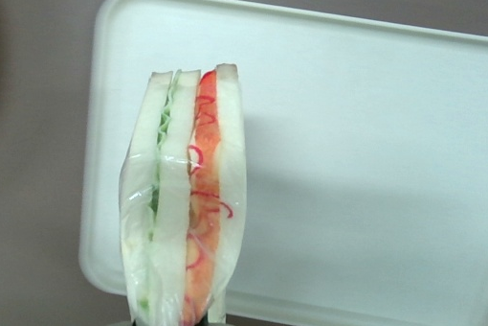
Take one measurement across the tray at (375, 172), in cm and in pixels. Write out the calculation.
Physical span: about 27.3 cm
Edge pixels: (278, 322), (323, 13)
Apparent span = sqrt((323 - 278)^2 + (322 - 13)^2) = 312 px
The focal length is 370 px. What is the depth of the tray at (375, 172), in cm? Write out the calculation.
Distance = focal length * physical span / apparent span = 370 * 27.3 / 312 = 32.4 cm
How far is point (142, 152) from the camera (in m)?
0.143
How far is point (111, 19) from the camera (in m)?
0.300
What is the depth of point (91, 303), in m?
0.370
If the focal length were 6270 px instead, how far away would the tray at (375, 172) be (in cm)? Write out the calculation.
Distance = focal length * physical span / apparent span = 6270 * 27.3 / 312 = 548.6 cm
